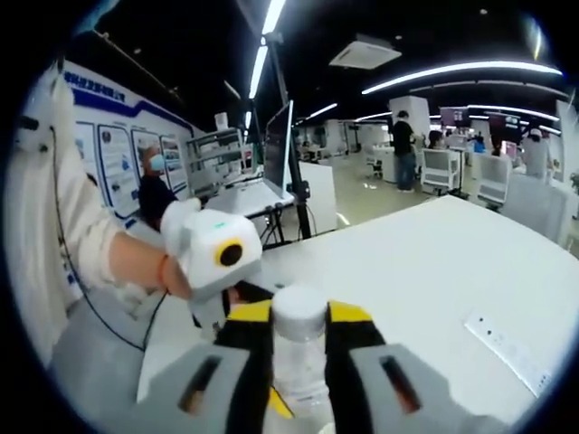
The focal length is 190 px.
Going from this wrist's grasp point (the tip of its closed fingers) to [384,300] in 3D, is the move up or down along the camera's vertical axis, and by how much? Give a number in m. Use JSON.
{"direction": "down", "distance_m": 0.095}

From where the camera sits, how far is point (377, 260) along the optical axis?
1.367 ft

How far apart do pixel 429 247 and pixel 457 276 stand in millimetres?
130

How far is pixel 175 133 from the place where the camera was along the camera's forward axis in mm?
3284

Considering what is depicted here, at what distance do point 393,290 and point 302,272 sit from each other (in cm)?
20.8

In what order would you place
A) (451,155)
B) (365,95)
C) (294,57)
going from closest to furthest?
(451,155)
(294,57)
(365,95)

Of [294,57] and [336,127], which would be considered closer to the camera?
[294,57]

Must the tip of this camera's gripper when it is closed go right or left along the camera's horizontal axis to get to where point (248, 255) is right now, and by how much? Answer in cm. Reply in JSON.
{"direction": "left", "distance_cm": 5.5}

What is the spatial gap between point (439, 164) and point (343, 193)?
6.392 ft

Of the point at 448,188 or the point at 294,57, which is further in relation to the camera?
the point at 294,57

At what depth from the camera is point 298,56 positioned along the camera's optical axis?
7.895ft

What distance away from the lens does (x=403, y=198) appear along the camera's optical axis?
2.877m

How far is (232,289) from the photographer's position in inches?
7.56

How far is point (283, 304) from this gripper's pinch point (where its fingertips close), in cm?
3.5

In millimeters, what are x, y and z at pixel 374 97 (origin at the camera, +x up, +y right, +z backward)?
(3826, 2371, -4687)

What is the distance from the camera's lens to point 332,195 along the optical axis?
201.7 cm

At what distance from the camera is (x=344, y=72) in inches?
130.12

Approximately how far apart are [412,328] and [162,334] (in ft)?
1.561

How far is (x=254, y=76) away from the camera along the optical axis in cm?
265.2

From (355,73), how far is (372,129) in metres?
2.010

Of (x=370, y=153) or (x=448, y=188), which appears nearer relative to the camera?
(x=448, y=188)

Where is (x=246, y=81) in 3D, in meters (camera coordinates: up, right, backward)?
(2.929, -1.097, -3.147)

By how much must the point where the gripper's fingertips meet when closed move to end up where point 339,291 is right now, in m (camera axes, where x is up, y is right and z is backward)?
(-0.088, 0.071, -0.225)

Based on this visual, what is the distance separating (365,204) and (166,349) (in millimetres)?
3005

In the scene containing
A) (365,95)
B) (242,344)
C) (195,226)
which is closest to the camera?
(242,344)

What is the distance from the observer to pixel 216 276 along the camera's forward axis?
0.469 feet

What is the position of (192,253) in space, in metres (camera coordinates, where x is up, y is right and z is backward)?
(-0.026, -0.082, -0.129)
